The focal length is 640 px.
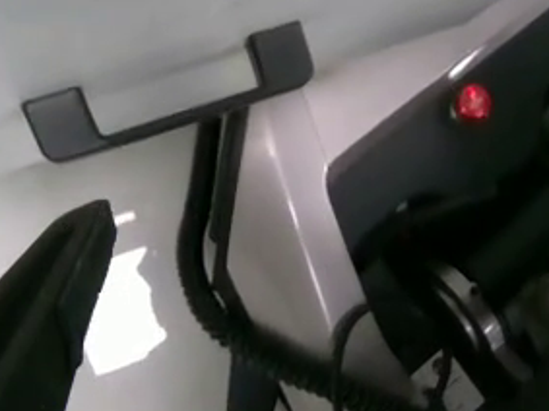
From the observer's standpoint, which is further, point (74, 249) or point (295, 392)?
point (295, 392)

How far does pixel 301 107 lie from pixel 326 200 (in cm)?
6.5

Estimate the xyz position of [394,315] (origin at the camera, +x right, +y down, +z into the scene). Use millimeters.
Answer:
(90, 82, 463)

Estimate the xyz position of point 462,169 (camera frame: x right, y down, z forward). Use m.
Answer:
(0.140, -0.026, 0.466)

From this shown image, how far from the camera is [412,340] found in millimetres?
466

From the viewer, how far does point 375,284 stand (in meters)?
0.460

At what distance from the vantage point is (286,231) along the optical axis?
43.3 cm

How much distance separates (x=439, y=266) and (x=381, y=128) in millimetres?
123

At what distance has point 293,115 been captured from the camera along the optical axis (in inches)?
17.01

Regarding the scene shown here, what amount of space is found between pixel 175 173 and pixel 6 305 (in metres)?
0.524

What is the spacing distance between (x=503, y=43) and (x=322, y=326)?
0.801 ft

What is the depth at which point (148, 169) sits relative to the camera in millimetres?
614

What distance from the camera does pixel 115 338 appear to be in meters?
0.603

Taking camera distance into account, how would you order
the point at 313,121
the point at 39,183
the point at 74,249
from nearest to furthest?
the point at 74,249, the point at 313,121, the point at 39,183

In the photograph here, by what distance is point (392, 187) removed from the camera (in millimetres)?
452

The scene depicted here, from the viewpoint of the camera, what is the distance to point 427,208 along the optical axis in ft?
1.537

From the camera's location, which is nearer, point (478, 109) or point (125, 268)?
point (478, 109)

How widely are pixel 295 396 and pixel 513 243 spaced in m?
0.214

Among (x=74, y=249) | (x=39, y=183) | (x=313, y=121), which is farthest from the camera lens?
(x=39, y=183)

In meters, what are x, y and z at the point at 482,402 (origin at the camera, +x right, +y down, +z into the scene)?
(0.166, 0.158, 0.487)

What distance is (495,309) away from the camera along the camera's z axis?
1.623ft

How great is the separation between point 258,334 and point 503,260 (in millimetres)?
207

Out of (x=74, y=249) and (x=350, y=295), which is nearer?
(x=74, y=249)
